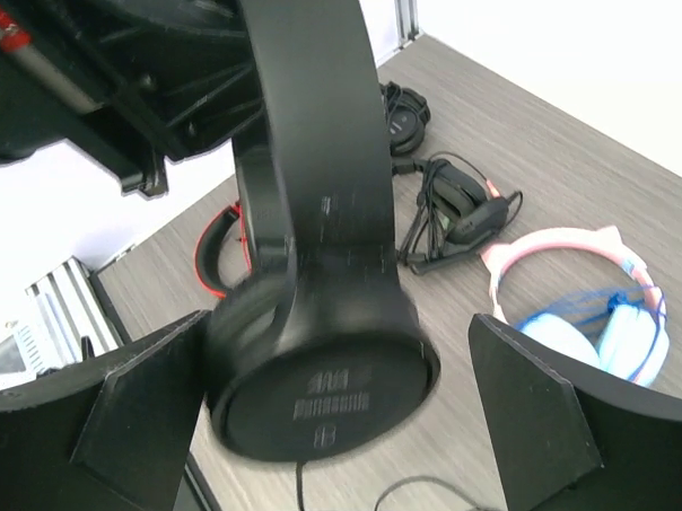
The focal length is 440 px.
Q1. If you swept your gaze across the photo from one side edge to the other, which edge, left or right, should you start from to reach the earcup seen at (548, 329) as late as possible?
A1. left

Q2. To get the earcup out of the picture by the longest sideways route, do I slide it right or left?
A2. left

